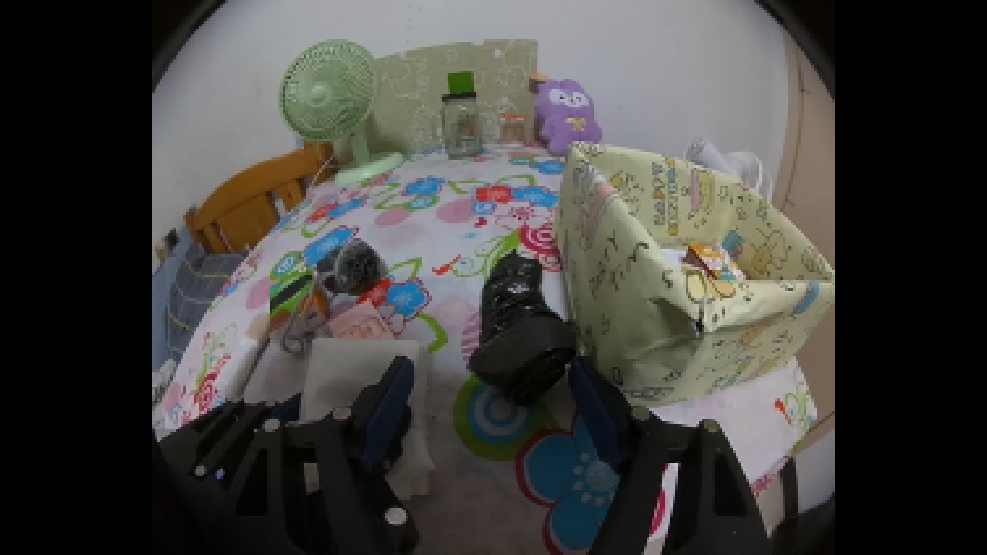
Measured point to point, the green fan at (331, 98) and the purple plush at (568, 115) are 46.5 cm apart.
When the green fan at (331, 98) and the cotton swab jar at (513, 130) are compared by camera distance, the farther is the cotton swab jar.
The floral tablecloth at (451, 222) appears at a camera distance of 28.8 cm.
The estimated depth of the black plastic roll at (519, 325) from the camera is 12.5 cm.
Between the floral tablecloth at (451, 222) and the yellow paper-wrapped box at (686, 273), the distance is 26.1 cm.
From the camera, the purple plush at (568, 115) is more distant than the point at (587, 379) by 34.6 cm.
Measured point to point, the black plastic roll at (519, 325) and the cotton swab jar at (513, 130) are 53.6 cm apart.
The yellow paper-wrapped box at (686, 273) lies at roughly 5.8 cm from the camera.
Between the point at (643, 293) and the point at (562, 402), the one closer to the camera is the point at (643, 293).
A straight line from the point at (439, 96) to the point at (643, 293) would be 67.1 cm long.
